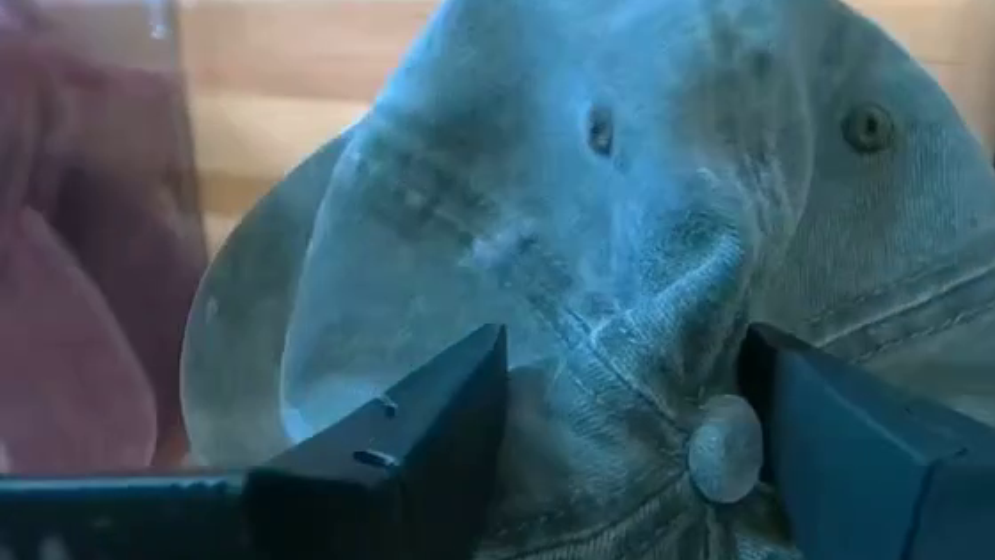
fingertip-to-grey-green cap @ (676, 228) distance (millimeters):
27
